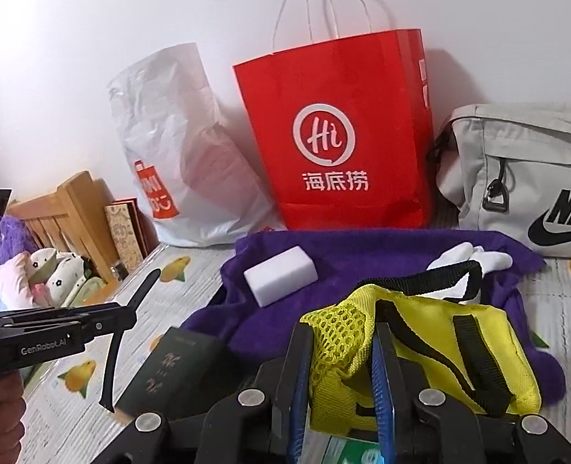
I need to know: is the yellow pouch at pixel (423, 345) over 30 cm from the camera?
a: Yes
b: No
b: No
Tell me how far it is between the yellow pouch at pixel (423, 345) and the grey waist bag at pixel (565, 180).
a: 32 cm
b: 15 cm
a: 32 cm
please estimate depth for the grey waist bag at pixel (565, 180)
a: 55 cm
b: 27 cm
b: 27 cm
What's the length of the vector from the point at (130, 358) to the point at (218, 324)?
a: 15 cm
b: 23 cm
a: 15 cm
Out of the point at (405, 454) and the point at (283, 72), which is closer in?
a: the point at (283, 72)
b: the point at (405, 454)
b: the point at (405, 454)
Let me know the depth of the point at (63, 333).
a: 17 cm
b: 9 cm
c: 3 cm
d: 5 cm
a: 17 cm
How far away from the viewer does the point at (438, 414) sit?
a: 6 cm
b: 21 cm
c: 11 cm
a: 6 cm
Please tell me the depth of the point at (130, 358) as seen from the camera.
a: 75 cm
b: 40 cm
b: 40 cm
